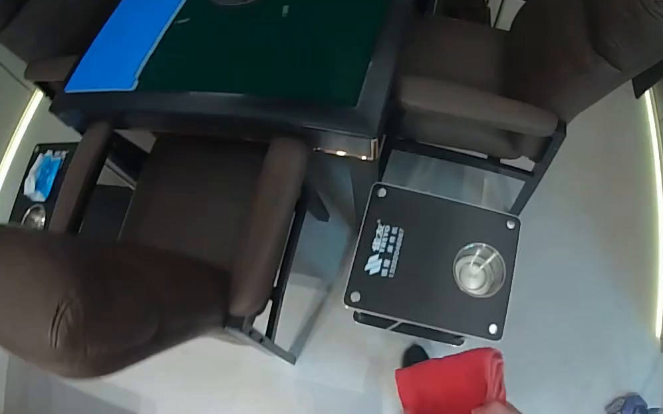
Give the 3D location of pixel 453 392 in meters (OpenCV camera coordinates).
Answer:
(0.144, 0.217, 0.432)

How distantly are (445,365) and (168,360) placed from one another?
122.3 cm

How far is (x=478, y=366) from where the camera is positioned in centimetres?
42.0

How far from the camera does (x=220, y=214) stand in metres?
1.20

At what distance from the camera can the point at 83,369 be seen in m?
0.41

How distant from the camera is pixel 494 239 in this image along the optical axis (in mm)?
980

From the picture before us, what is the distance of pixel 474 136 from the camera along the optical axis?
3.756ft

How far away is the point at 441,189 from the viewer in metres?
1.54

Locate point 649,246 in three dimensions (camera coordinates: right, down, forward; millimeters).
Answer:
(1461, 112, 1459)

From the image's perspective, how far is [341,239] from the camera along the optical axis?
1.52 meters

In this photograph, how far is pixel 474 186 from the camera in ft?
5.26

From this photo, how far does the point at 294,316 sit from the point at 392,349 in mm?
382

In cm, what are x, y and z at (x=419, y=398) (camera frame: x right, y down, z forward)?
(11.2, 24.6, 47.6)

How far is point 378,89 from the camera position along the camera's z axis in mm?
876
